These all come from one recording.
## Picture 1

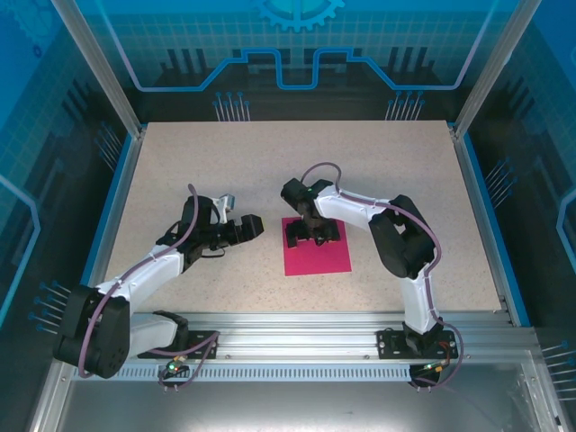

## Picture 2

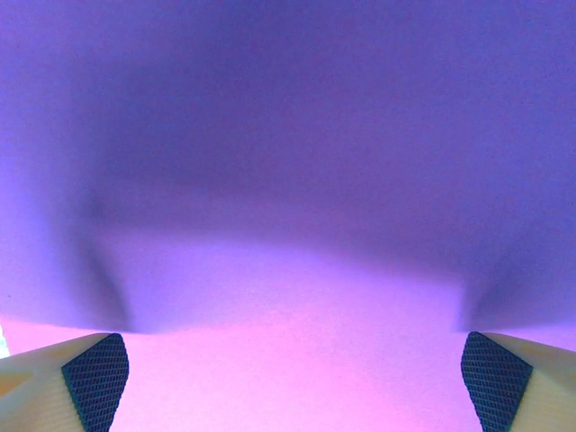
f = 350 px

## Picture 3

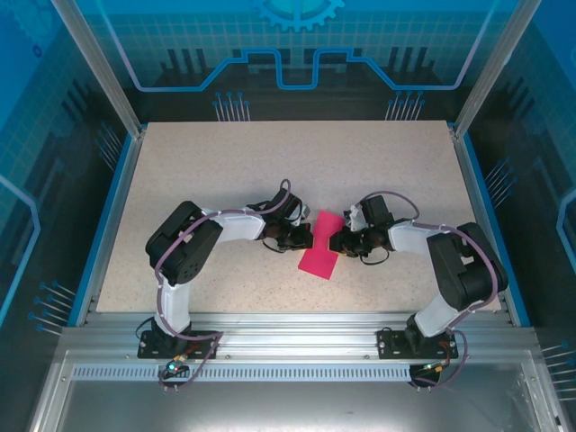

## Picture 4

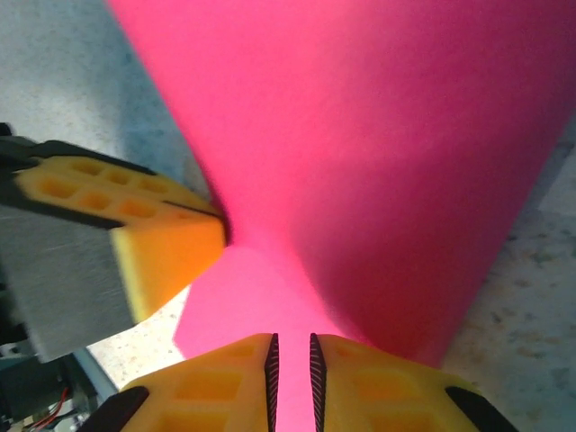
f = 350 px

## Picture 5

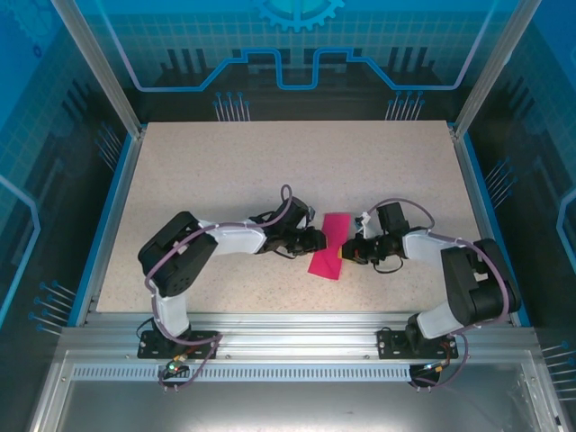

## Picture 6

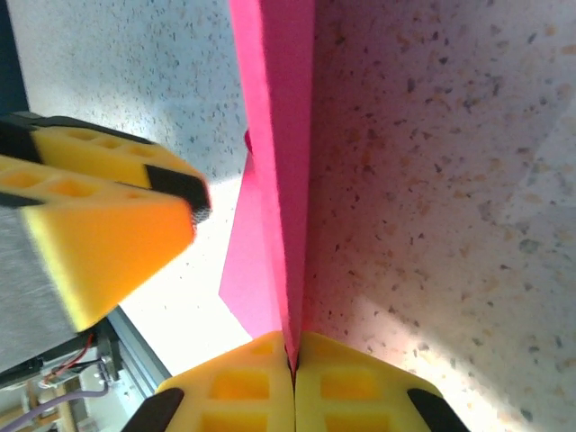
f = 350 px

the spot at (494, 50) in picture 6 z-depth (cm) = 7
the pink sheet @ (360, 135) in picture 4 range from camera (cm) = 8
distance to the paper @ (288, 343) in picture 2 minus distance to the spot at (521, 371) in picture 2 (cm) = 3
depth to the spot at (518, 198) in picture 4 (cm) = 6
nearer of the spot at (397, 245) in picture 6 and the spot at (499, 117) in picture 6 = spot at (499, 117) in picture 6
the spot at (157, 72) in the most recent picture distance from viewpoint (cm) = 19
